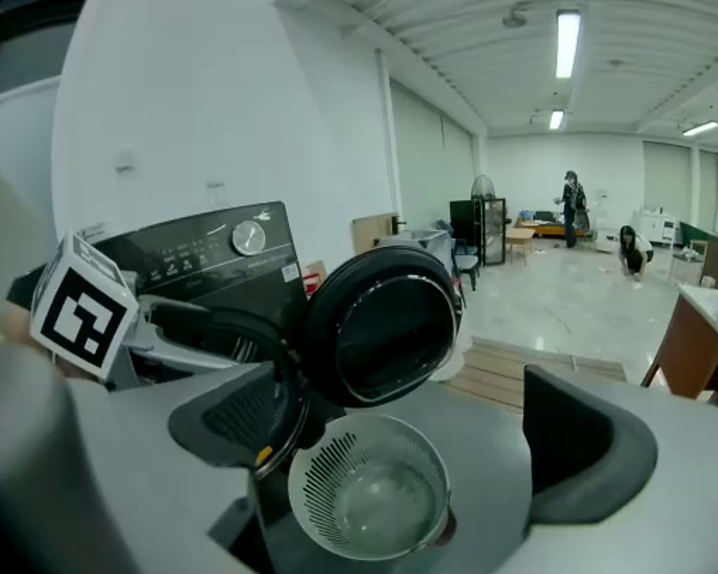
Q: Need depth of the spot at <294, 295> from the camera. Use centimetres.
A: 48.2 cm
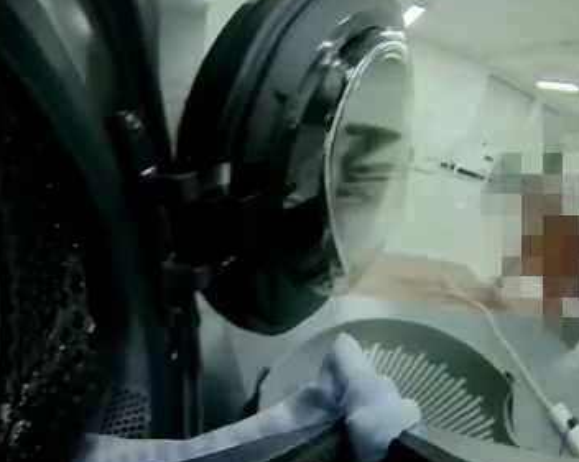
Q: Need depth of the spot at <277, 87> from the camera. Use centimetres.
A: 15.8 cm
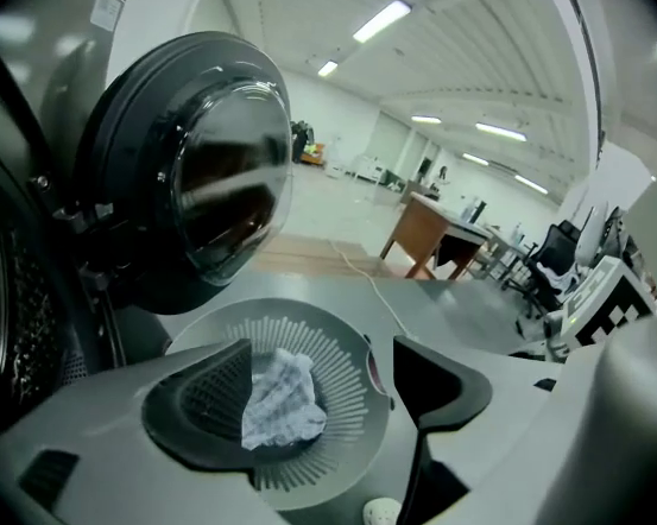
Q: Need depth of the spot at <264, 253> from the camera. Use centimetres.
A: 103.3 cm
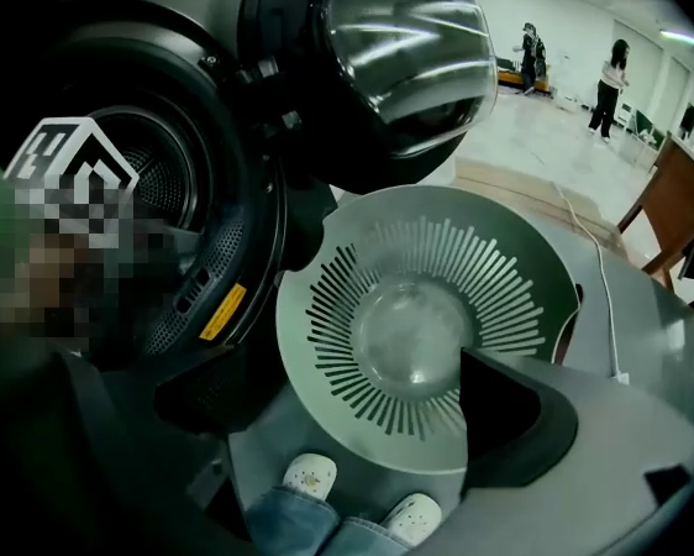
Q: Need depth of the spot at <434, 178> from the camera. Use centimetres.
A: 67.4 cm
